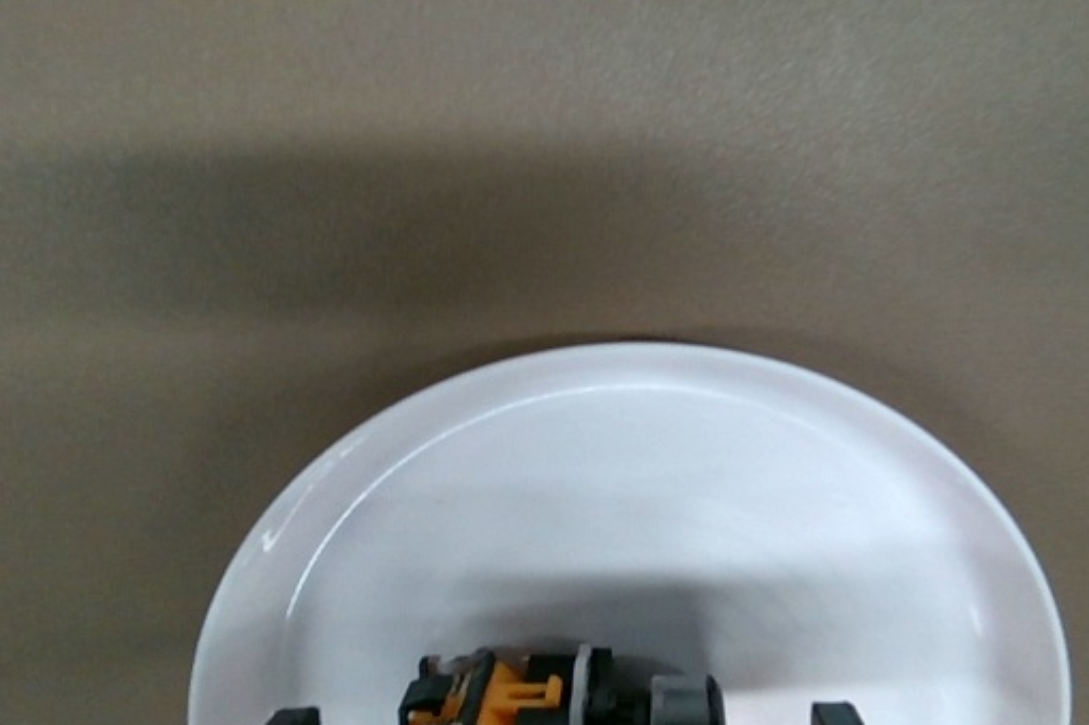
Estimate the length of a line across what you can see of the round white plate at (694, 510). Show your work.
True size ≈ 17.3 cm
Edge pixels: (202, 635), (1060, 635)
Size in the image = 1060 − 202 = 858 px
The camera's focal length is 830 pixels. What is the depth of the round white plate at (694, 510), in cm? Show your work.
Distance = focal length × true size / size in the image = 830 × 17.3 / 858 = 16.7 cm
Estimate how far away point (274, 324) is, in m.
0.16
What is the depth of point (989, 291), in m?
0.16
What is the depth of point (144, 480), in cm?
17.1
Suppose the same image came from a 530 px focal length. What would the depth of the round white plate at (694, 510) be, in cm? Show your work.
Distance = focal length × true size / size in the image = 530 × 17.3 / 858 = 10.7 cm
